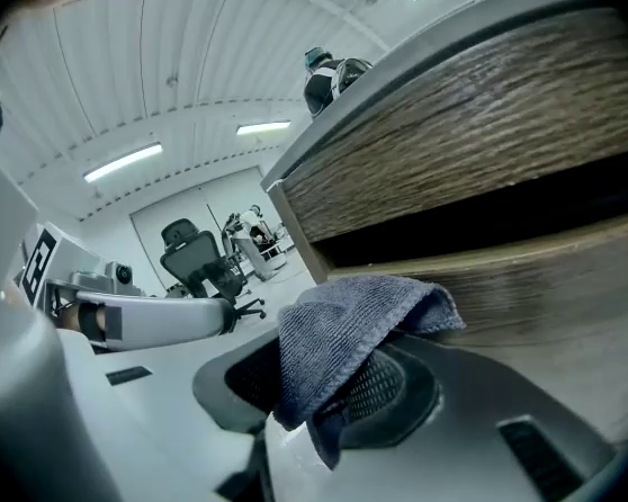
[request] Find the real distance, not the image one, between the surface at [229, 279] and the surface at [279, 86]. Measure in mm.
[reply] 3110 mm
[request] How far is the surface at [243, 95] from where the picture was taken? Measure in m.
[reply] 1.960 m
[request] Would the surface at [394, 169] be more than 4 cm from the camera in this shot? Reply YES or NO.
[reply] YES
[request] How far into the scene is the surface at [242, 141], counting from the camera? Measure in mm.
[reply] 3311 mm
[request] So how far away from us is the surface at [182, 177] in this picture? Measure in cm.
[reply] 312.3 cm
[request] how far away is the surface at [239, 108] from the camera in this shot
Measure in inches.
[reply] 82.6 in
